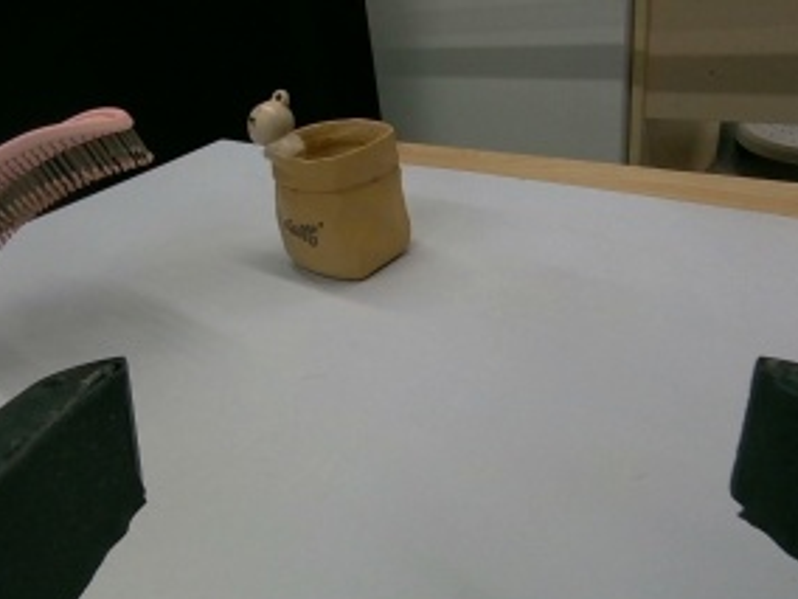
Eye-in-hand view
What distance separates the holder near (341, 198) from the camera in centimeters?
Roughly 33.9 centimeters
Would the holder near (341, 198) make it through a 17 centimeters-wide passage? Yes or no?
Yes
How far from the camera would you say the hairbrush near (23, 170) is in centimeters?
Roughly 30.9 centimeters
